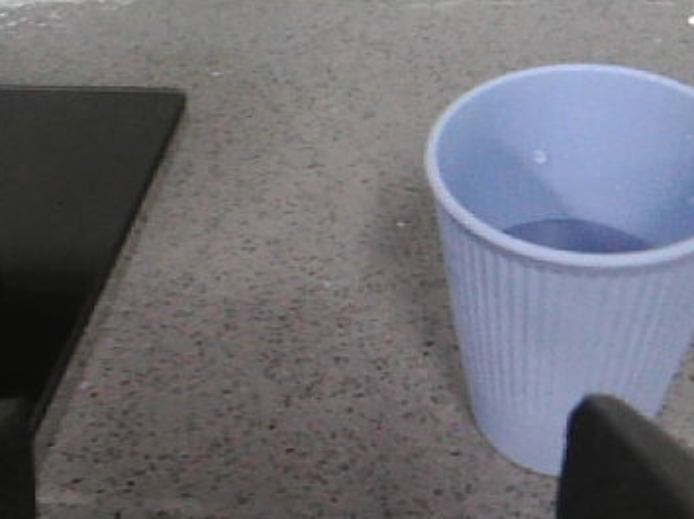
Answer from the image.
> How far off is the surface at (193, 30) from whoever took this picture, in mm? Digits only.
511
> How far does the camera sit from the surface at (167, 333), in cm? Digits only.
35.9
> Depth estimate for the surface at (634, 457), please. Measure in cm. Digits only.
9.8
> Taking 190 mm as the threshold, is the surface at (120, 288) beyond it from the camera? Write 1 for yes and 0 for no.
1
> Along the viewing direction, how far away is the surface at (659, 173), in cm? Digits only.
27.3
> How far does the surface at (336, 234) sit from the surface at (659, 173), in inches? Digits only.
5.9
